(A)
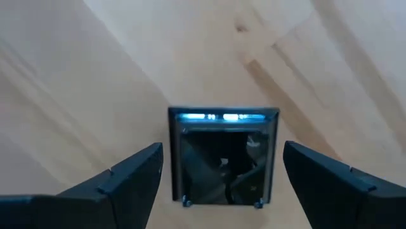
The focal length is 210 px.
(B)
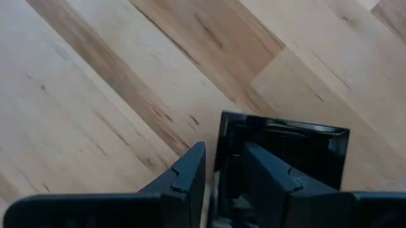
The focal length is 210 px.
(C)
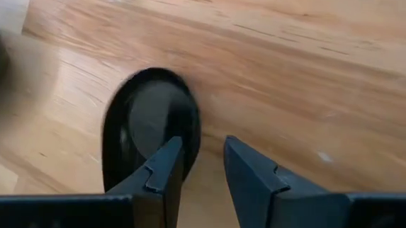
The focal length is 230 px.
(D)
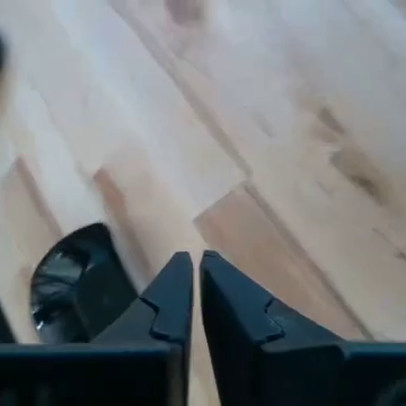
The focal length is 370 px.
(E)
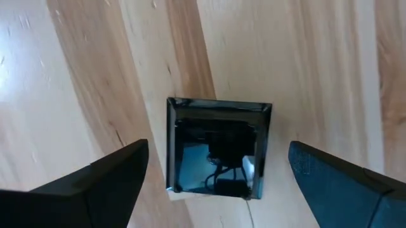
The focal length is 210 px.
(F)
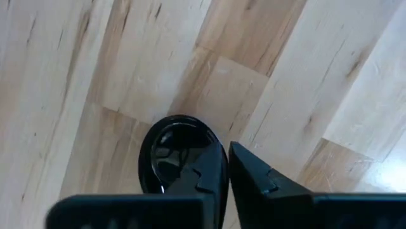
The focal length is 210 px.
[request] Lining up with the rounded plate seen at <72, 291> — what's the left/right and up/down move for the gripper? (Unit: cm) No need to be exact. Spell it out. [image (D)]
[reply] seven centimetres to the left / seven centimetres down
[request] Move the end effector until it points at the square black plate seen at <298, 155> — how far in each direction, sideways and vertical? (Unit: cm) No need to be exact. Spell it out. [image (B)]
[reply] four centimetres to the right / zero centimetres down
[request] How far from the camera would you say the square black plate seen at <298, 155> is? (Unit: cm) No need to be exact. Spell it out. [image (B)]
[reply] eleven centimetres
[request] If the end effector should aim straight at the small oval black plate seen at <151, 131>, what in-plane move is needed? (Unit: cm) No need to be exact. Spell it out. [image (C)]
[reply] three centimetres to the left / zero centimetres up
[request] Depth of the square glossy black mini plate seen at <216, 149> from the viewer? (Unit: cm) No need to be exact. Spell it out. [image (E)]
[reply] eleven centimetres
